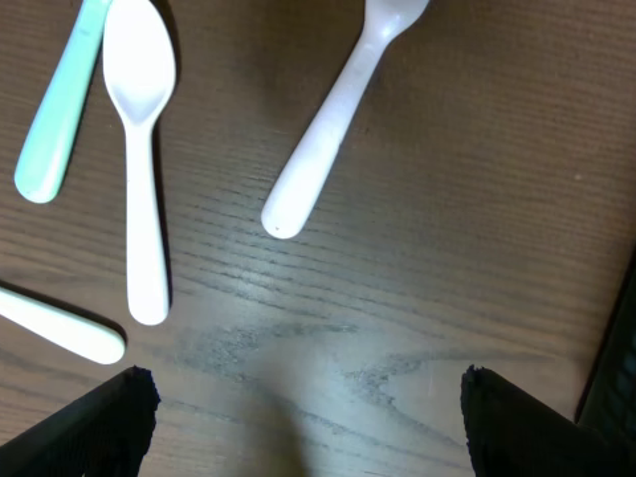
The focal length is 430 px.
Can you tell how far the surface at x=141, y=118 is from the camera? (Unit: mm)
It's roughly 195 millimetres from the lens.

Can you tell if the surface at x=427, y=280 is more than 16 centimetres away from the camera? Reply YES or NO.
YES

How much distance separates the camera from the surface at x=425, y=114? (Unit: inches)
Its depth is about 8.0 inches.

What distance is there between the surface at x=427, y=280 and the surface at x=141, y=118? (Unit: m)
Around 0.162 metres, point to point.

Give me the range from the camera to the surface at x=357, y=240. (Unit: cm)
About 22.2 centimetres from the camera.

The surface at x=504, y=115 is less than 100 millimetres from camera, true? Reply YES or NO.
NO

